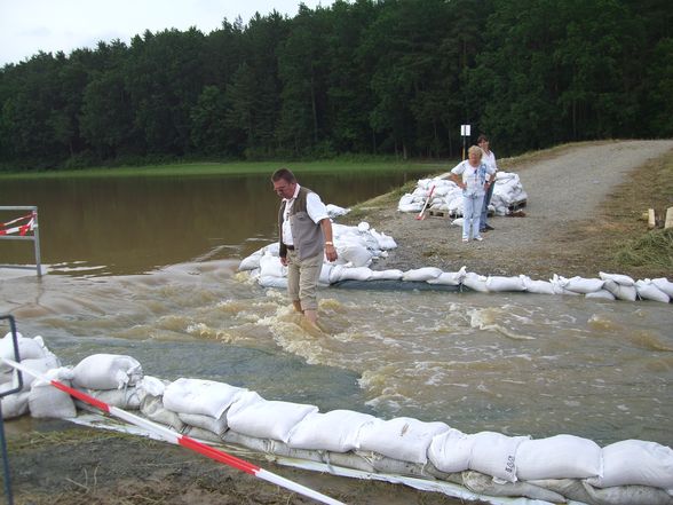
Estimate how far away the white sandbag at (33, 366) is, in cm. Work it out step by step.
Edge pixels: (13, 385), (53, 353)
True span ≈ 37.6 cm
Span in pixels = sqrt((53 - 13)^2 + (385 - 353)^2) = 51 px
Focal length ≈ 660 px
Distance from the camera = focal length * true span / span in pixels = 660 * 37.6 / 51 = 486.6 cm
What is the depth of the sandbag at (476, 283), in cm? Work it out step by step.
Edge pixels: (461, 281), (488, 290)
True span ≈ 36.7 cm
Span in pixels = sqrt((488 - 461)^2 + (290 - 281)^2) = 28 px
Distance from the camera = focal length * true span / span in pixels = 660 * 36.7 / 28 = 865.1 cm
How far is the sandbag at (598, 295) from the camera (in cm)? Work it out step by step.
Edge pixels: (584, 295), (615, 298)
True span ≈ 36.5 cm
Span in pixels = sqrt((615 - 584)^2 + (298 - 295)^2) = 31 px
Distance from the camera = focal length * true span / span in pixels = 660 * 36.5 / 31 = 777.1 cm
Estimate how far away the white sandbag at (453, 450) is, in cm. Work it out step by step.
Edge pixels: (427, 450), (471, 450)
True span ≈ 24.3 cm
Span in pixels = 471 - 427 = 44 px
Distance from the camera = focal length * true span / span in pixels = 660 * 24.3 / 44 = 364.5 cm
